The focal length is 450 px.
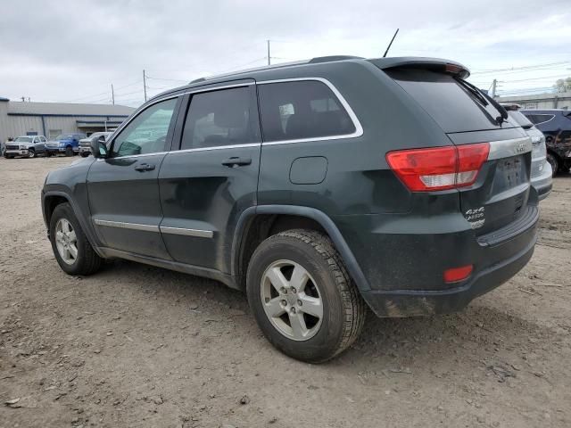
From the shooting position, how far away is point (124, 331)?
3.46 metres

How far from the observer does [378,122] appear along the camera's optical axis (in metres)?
2.48

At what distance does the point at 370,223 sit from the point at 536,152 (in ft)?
13.5

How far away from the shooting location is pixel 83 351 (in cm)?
315

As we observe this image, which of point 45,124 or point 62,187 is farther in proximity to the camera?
point 45,124

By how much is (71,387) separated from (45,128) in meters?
56.1

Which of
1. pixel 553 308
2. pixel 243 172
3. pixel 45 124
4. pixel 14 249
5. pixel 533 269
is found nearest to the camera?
pixel 243 172

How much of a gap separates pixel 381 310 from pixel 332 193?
71 centimetres

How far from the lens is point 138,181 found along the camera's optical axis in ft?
12.5

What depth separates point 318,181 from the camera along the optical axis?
103 inches

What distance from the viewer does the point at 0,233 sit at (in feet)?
23.3

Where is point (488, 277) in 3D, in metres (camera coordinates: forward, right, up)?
(2.53, 1.13, -0.36)

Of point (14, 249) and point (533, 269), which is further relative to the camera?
point (14, 249)

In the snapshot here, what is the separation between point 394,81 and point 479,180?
0.73 m

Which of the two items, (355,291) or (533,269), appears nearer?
(355,291)

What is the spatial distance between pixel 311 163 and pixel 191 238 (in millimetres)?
1232

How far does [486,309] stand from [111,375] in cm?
278

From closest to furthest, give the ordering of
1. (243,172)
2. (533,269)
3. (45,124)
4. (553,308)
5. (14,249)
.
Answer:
(243,172) < (553,308) < (533,269) < (14,249) < (45,124)

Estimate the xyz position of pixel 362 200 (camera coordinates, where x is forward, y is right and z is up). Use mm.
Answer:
(2455, 418, 75)

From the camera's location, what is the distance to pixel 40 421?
2.41 metres

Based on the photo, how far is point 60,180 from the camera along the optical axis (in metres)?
4.68

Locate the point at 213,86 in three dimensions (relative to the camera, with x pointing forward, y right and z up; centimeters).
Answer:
(346, -55, 97)

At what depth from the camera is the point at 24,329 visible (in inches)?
140
